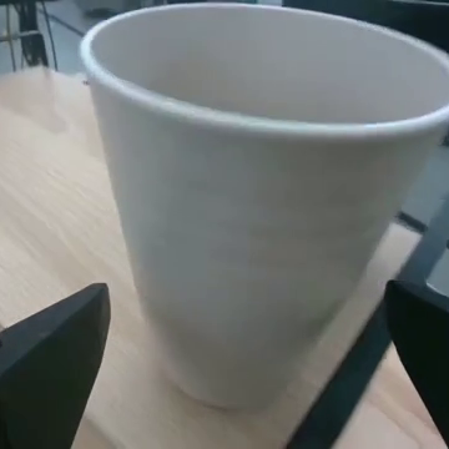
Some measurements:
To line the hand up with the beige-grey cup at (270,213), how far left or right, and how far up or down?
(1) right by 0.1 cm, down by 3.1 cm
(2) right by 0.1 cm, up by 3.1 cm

(2) right by 0.1 cm, up by 3.1 cm

